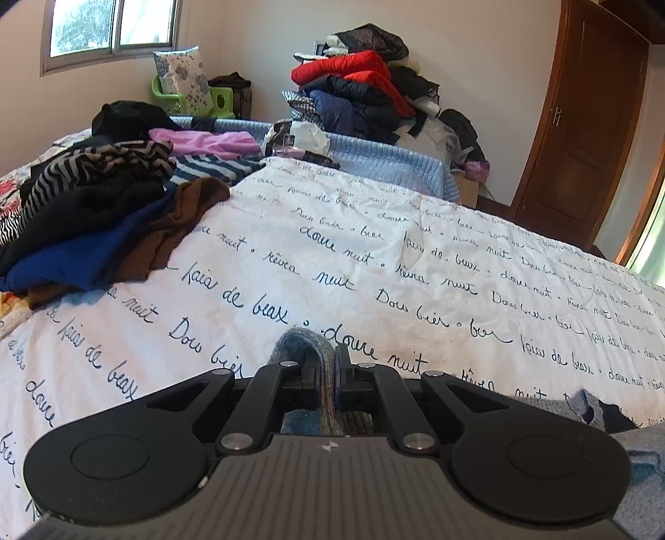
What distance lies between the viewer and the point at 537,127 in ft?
5.578

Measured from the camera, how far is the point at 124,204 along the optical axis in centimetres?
28.9

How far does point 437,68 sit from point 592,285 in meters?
2.017

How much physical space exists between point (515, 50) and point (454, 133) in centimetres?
95.1

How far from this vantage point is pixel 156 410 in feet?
0.207

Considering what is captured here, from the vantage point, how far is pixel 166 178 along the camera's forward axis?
39.2cm

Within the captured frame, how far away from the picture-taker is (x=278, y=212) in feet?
1.353

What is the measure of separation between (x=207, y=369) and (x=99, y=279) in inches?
5.92

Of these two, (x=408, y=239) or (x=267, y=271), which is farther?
(x=408, y=239)

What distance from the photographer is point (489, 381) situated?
237 millimetres

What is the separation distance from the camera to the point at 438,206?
0.527 meters

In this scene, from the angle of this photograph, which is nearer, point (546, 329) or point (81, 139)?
point (546, 329)

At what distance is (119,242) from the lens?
10.68 inches

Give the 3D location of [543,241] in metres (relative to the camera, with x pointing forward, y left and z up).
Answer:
(0.503, -0.423, 0.072)

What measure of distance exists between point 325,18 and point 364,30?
2.033ft

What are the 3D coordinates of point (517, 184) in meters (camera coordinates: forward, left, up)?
(1.995, -1.459, 0.728)

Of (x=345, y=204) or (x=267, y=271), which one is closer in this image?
(x=267, y=271)

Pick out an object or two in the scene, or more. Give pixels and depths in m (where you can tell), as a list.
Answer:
- white bedspread [374,258]: 0.365 m
- wooden door [582,125]
